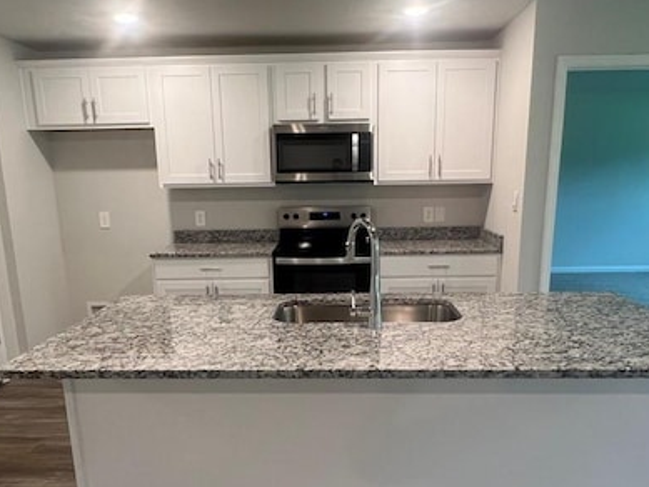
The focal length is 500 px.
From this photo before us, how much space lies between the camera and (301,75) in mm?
3871

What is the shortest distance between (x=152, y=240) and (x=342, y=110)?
1.96m

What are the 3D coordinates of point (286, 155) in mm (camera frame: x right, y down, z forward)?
(-288, -644, 3872)

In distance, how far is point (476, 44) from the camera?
159 inches

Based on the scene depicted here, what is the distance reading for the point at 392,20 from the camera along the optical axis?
3.47m

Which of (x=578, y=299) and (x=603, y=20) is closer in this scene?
(x=578, y=299)

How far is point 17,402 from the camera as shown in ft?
10.6

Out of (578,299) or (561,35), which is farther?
(561,35)

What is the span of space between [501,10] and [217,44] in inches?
81.3

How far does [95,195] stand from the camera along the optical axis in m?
4.33

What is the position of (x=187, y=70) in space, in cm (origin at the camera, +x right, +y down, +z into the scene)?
(-102, -127, 391)

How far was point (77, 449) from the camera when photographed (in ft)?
5.73

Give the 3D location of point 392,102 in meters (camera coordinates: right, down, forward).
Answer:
(0.51, -1.03, 3.87)

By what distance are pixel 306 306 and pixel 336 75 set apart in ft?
7.33

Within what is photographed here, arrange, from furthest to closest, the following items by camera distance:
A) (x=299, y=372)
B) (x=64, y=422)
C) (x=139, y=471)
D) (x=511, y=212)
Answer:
(x=511, y=212) > (x=64, y=422) > (x=139, y=471) > (x=299, y=372)

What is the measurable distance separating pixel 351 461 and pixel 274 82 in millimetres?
2946

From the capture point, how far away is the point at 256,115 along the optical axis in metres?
3.92

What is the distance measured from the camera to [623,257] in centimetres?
701

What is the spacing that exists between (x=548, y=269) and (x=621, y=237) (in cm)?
440

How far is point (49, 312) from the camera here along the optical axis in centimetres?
413

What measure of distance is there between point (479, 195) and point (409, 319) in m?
2.29

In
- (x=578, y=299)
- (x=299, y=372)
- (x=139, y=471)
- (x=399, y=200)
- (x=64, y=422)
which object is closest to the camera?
(x=299, y=372)

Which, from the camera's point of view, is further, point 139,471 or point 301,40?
point 301,40
